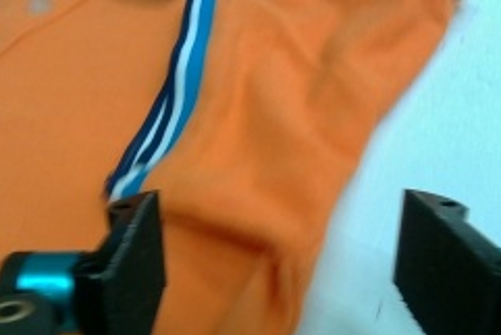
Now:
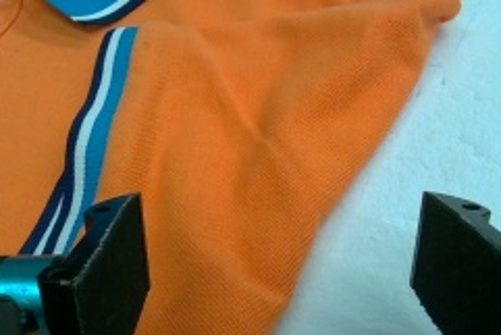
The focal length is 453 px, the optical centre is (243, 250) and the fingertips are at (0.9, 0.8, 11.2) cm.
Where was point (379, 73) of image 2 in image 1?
[414, 28]
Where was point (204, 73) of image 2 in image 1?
[274, 23]
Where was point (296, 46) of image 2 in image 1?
[348, 7]
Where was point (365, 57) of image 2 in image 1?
[404, 15]
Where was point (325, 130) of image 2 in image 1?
[375, 63]
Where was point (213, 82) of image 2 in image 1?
[282, 29]
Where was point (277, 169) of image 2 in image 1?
[341, 84]
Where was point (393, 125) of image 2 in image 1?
[423, 69]
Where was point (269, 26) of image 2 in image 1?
out of view
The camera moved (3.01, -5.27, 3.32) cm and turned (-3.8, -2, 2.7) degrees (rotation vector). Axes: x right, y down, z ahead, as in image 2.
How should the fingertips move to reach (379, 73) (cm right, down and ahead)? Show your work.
In image 1: (414, 28)
Lens distortion: small
Without the rotation = (414, 28) rotated by (3.8, 2, -2.7) degrees = (427, -23)
Parallax in y = -23 − 73 = -96 px
Pixels from centre = -23 − 250 = -273 px
Depth = (focal length × move down − pixels from centre × move ahead) ÷ parallax = (453 × (-5.27) − (-273) × 3.32) ÷ (-96) = (-2387.31 − (-906.36)) ÷ (-96) = -1480.95 ÷ (-96) = 15.4 cm
Right of the camera = (x − centre x) × depth ÷ focal length = (379 − 243) × 15.4 ÷ 453 = 4.6 cm
Down from the camera = (y − centre y) × depth ÷ focal length = (73 − 250) × 15.4 ÷ 453 = -6.0 cm
From the fingertips = (right, down, depth) − fingertips = (4.6, -6.0, 15.4) − (0.9, 0.8, 11.2) = (3.7, -6.8, 4.2) cm
Between the fingers? no
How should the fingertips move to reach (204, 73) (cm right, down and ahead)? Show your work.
In image 1: (274, 23)
Lens distortion: small
Without the rotation = (274, 23) rotated by (3.8, 2, -2.7) degrees = (279, -18)
Parallax in y = -18 − 73 = -91 px
Pixels from centre = -18 − 250 = -268 px
Depth = (focal length × move down − pixels from centre × move ahead) ÷ parallax = (453 × (-5.27) − (-268) × 3.32) ÷ (-91) = (-2387.31 − (-889.76)) ÷ (-91) = -1497.55 ÷ (-91) = 16.5 cm
Right of the camera = (x − centre x) × depth ÷ focal length = (204 − 243) × 16.5 ÷ 453 = -1.4 cm
Down from the camera = (y − centre y) × depth ÷ focal length = (73 − 250) × 16.5 ÷ 453 = -6.4 cm
From the fingertips = (right, down, depth) − fingertips = (-1.4, -6.4, 16.5) − (0.9, 0.8, 11.2) = (-2.3, -7.2, 5.3) cm
Between the fingers? no
